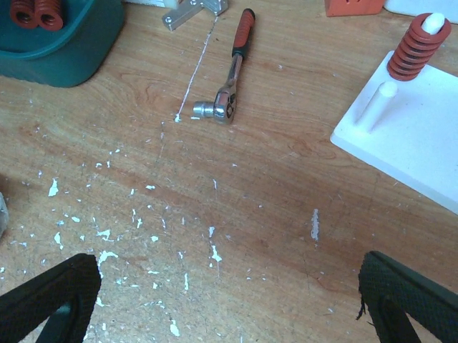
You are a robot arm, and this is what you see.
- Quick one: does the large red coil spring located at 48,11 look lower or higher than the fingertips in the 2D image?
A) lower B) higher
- B
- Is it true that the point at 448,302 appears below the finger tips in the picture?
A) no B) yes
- B
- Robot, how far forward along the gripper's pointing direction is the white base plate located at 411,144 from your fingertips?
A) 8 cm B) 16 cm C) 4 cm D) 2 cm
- B
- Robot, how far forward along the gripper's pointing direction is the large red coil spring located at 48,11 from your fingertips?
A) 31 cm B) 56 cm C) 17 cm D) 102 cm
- A
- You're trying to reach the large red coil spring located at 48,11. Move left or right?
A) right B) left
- B
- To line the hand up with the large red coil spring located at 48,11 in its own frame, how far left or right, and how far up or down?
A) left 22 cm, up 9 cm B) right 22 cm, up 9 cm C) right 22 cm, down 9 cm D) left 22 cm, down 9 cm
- A
